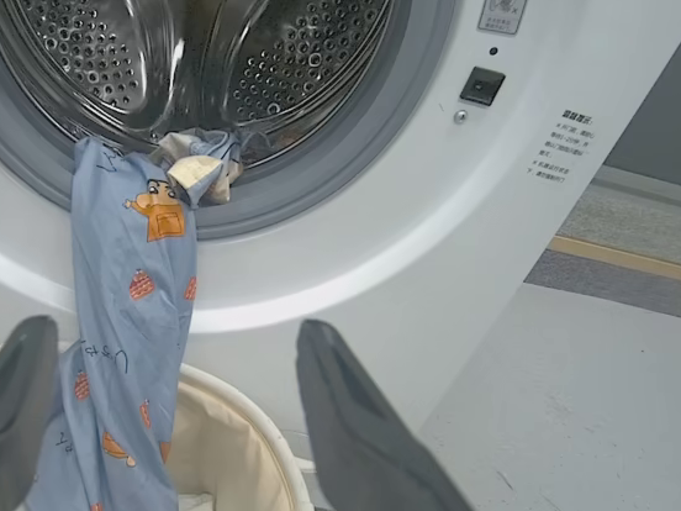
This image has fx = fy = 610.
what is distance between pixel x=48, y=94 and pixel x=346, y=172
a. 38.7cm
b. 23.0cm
b.
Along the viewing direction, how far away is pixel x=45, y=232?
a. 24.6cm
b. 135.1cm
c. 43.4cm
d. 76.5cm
c.
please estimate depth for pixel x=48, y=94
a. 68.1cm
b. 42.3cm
b.
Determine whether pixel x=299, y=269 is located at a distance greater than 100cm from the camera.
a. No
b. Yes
a.
